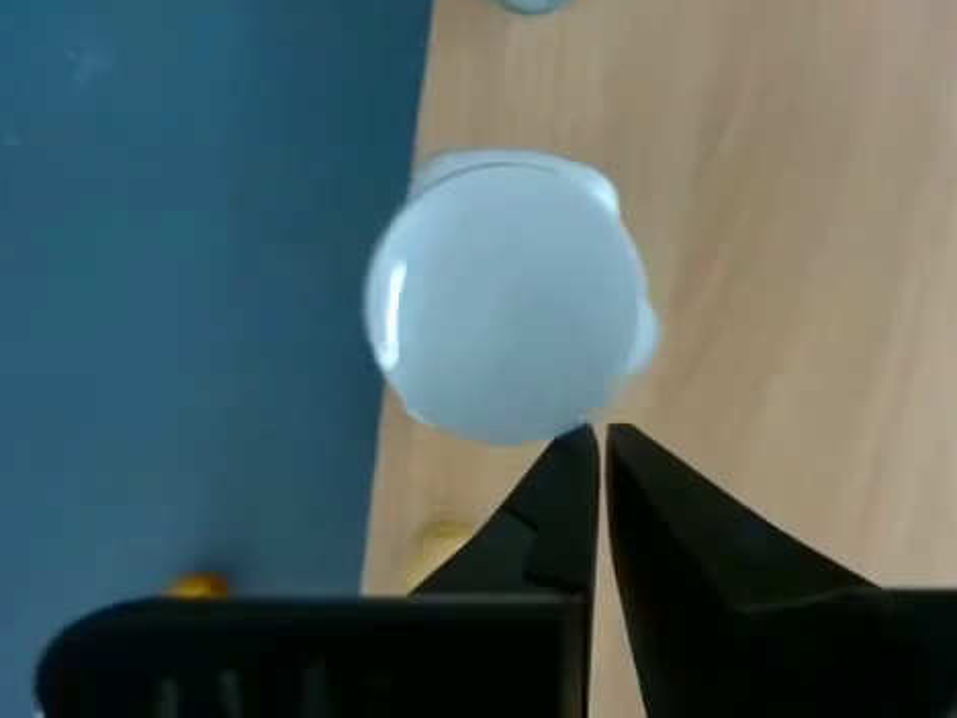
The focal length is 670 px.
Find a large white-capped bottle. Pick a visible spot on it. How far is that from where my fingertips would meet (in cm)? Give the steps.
Where the fingertips would meet: pixel (614, 460), depth: about 10.9 cm
Large white-capped bottle: pixel (504, 295), depth: about 9.2 cm
Forward = object depth - fingertip depth = 9.2 - 10.9 = -1.7 cm
Right of the fingertips: about -1.7 cm
Down from the fingertips: about -2.6 cm
Distance = sqrt(forward^2 + right^2 + down^2) = sqrt((-1.7)^2 + (-1.7)^2 + (-2.6)^2) = 3.5 cm
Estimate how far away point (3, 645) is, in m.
0.220
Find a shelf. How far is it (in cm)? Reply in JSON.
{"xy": [861, 250], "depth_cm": 18.4}
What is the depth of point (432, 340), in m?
0.092
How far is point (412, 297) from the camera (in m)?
0.092
